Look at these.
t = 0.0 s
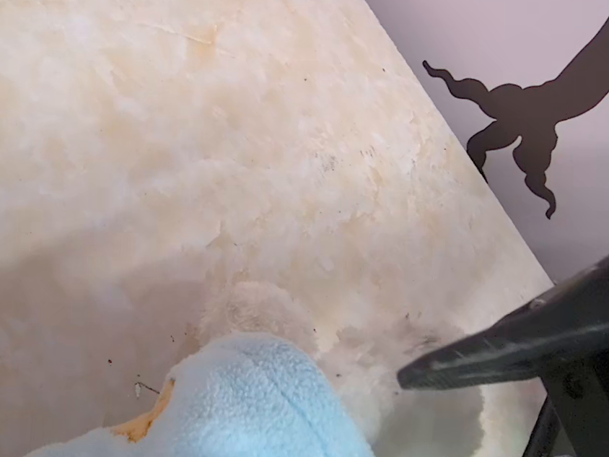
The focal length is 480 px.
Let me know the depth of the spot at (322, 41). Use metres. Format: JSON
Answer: {"result_m": 0.547}
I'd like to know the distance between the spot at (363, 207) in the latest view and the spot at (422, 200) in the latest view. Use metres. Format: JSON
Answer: {"result_m": 0.101}
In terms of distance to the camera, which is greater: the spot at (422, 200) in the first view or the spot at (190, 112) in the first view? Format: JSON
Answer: {"result": "spot at (422, 200) in the first view"}
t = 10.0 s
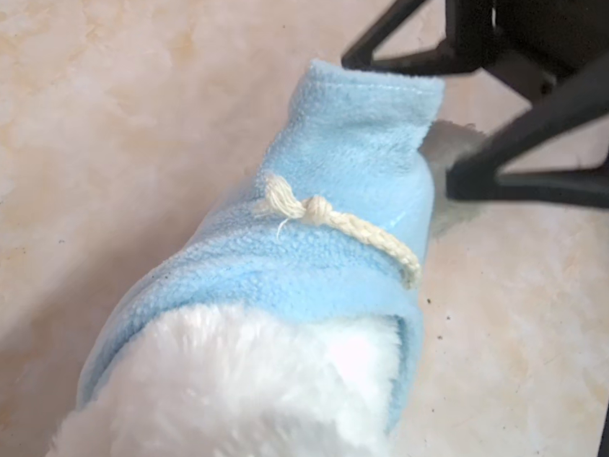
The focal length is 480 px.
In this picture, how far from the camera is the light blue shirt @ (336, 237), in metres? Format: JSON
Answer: {"result_m": 0.143}
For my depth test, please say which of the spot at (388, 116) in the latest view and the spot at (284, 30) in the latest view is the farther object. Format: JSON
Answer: {"result": "spot at (284, 30) in the latest view"}
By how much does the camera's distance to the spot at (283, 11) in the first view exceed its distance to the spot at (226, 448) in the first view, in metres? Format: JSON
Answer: {"result_m": 0.395}
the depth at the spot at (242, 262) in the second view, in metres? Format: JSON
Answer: {"result_m": 0.128}
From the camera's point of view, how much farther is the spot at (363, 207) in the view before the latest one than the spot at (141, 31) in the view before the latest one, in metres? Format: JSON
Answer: {"result_m": 0.097}
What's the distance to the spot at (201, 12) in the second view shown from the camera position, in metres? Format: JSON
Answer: {"result_m": 0.518}
